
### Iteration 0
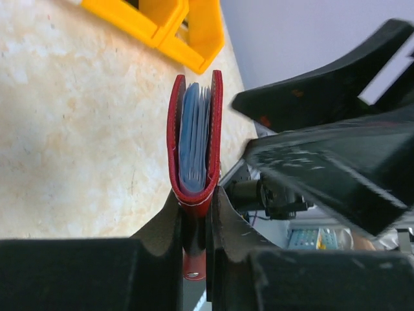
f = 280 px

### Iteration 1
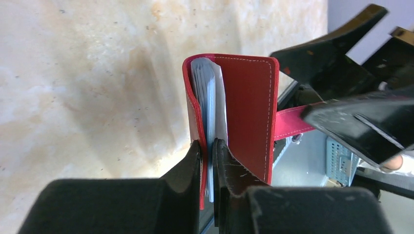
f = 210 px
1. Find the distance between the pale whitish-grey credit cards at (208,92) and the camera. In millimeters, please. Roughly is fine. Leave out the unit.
125
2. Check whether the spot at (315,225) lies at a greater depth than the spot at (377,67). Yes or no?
no
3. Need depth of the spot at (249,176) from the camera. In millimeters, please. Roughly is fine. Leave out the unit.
86
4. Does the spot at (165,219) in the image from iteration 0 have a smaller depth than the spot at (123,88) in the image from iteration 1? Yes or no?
yes
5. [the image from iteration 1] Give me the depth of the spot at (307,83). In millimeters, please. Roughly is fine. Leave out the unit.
248
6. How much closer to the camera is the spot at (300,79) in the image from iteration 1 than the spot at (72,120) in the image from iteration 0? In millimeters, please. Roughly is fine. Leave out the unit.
53
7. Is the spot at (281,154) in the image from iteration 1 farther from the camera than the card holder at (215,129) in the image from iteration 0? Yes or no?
yes
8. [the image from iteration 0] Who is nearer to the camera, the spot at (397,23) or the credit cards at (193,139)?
credit cards at (193,139)
